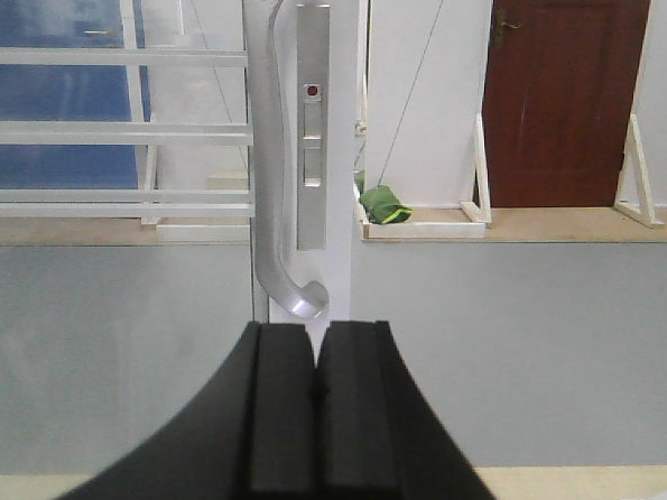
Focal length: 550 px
* **depth at the handle at pixel (267,197):** 0.4 m
* **spatial distance the spot at (256,357) to the spot at (274,139):** 0.3 m
* **the handle at pixel (267,197) ↔ the spot at (417,257) distance:** 2.3 m
* **measured distance the spot at (626,221) to the spot at (122,213):** 3.3 m
* **far object the spot at (417,257) vs the spot at (274,139):** The spot at (417,257)
* **the spot at (626,221) depth:** 3.2 m
